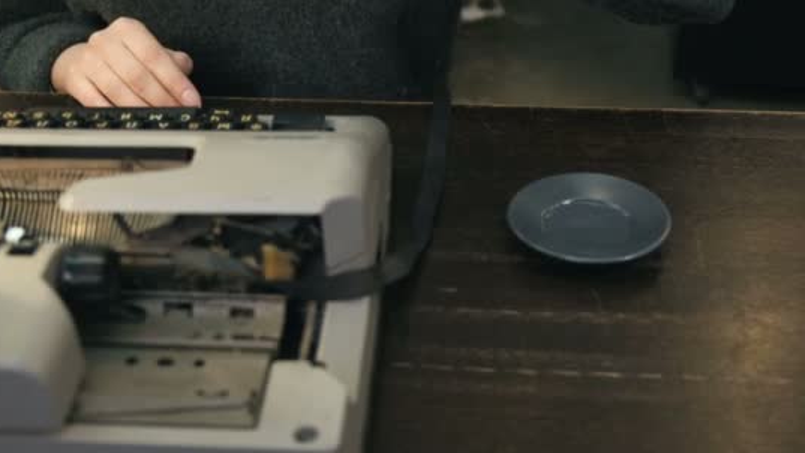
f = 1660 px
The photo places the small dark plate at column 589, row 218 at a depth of one thousand one hundred forty-five millimetres.
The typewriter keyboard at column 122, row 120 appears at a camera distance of one thousand one hundred twenty-four millimetres.
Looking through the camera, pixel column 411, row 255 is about one thousand one hundred six millimetres away.
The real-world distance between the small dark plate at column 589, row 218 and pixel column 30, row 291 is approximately four hundred five millimetres.
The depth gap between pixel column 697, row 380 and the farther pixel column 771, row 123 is two hundred twenty-seven millimetres.
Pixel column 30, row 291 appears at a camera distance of nine hundred thirty-six millimetres.
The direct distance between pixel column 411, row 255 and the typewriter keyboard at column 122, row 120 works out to two hundred sixteen millimetres.
